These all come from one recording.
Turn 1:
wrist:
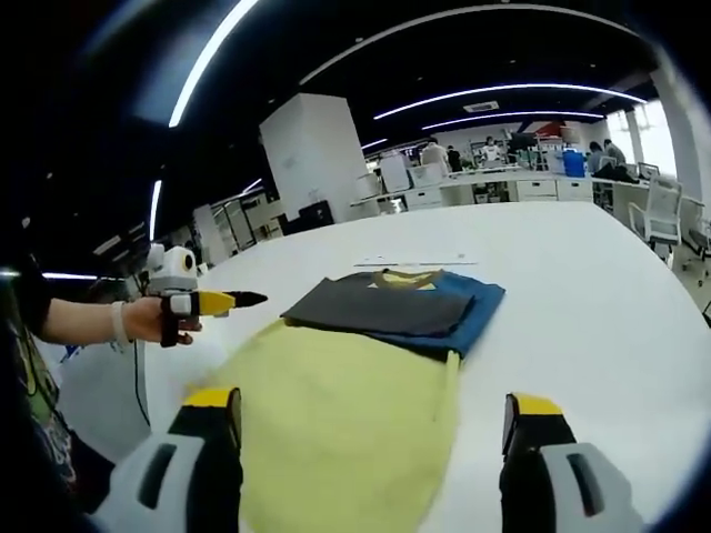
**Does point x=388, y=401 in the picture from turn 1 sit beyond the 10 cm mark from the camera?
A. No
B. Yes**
B

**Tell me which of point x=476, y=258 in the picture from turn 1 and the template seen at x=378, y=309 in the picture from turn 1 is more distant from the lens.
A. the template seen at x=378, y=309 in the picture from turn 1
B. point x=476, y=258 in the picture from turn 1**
B

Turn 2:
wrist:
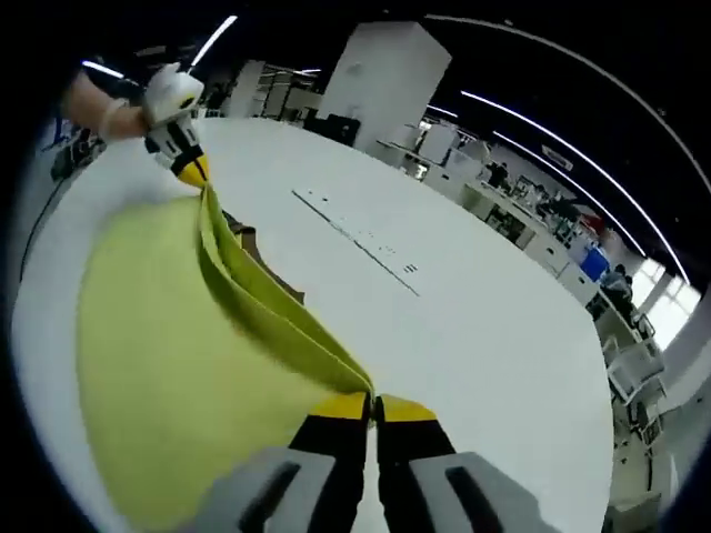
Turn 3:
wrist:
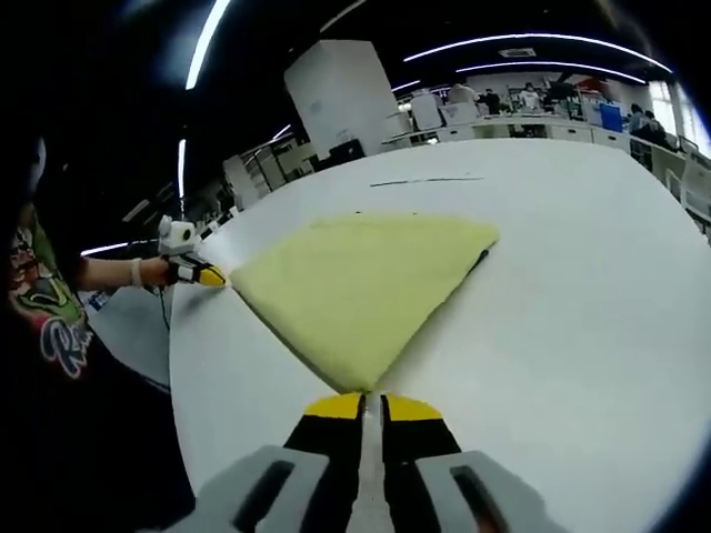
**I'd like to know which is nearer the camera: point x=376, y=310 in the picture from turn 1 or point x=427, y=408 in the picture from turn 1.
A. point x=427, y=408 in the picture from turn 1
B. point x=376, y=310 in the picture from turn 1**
A

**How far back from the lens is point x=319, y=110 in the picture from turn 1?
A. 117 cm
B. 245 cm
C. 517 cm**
B

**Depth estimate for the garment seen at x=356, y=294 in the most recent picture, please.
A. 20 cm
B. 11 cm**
A

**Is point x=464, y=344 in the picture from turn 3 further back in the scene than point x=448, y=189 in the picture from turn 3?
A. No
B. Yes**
A

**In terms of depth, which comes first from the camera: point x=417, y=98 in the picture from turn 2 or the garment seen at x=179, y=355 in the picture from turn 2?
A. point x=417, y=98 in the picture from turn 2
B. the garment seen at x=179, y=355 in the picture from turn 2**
B

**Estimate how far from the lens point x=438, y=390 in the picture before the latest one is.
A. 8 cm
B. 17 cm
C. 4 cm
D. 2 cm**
B

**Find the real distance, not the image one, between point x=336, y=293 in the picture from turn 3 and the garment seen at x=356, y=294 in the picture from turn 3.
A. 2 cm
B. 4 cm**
A

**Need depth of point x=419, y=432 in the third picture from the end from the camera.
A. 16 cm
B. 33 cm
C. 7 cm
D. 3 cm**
A

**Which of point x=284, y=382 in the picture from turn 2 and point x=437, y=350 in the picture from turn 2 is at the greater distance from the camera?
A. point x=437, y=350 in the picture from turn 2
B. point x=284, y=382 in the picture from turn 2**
A

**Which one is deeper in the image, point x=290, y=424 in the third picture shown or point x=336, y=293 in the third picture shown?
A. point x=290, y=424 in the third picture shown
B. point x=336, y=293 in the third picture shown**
B

